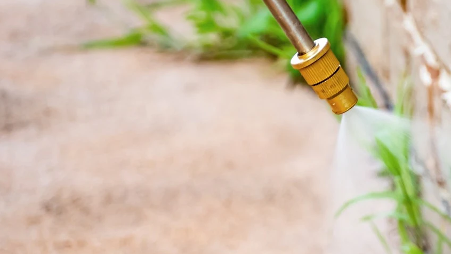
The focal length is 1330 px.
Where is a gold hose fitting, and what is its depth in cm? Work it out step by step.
Position in the image: (326, 77)
Opposite edges: (307, 51), (349, 108)
Apparent size = sqrt((349 - 307)^2 + (108 - 51)^2) = 71 px
Real size: about 4.1 cm
Distance = focal length * real size / apparent size = 1330 * 4.1 / 71 = 76.8 cm
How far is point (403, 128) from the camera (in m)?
1.144
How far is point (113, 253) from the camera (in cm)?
113.6
